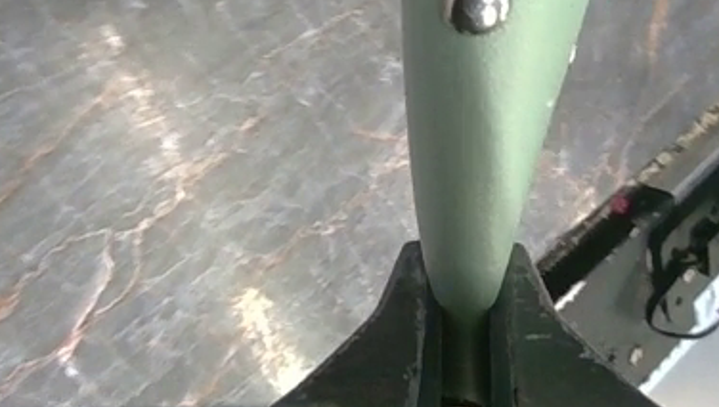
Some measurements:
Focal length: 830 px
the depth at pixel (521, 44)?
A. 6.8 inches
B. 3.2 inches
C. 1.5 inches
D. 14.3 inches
B
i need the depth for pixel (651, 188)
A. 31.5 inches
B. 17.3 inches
B
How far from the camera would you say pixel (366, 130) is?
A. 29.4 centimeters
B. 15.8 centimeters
A
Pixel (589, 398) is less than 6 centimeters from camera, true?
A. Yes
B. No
B
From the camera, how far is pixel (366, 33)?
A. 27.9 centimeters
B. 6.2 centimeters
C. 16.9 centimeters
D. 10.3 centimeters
A
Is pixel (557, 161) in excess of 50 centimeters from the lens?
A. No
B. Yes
A
